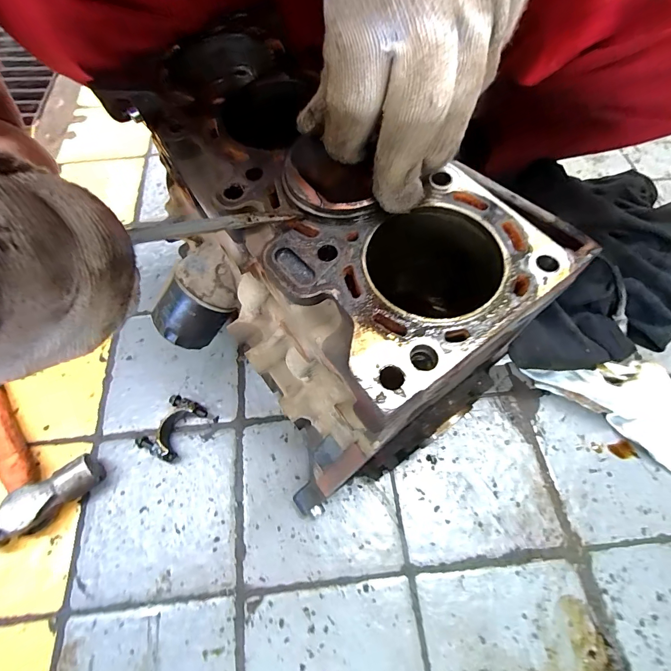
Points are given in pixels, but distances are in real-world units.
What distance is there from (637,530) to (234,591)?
38.1cm

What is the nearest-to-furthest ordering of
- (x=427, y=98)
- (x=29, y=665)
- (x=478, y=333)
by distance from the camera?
(x=427, y=98)
(x=478, y=333)
(x=29, y=665)

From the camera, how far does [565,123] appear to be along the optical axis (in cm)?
36.1

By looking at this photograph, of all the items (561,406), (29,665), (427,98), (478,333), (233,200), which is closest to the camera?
(427,98)

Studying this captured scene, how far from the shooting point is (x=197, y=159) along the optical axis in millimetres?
251

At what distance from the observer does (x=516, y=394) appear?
1.396 feet

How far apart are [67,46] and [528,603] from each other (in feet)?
1.854

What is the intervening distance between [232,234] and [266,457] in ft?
0.801

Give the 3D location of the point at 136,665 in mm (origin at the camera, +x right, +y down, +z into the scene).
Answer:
(-167, 275, 308)

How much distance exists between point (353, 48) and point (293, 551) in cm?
37.8

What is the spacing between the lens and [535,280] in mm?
187

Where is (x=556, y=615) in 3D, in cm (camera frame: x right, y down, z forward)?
(19.0, 24.1, 32.9)

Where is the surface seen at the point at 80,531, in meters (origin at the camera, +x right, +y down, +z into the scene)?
(-0.246, 0.189, 0.353)

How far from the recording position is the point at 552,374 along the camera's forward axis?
15.92 inches

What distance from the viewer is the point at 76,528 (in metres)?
0.360

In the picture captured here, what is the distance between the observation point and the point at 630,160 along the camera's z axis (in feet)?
2.014

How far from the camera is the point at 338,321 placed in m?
0.210

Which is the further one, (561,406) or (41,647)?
(561,406)

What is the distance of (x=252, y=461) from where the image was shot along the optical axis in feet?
1.266

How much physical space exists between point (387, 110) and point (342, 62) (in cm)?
2.7

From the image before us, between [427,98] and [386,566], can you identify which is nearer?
[427,98]

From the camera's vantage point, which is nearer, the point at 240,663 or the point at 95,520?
the point at 240,663

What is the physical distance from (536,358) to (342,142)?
0.282 metres
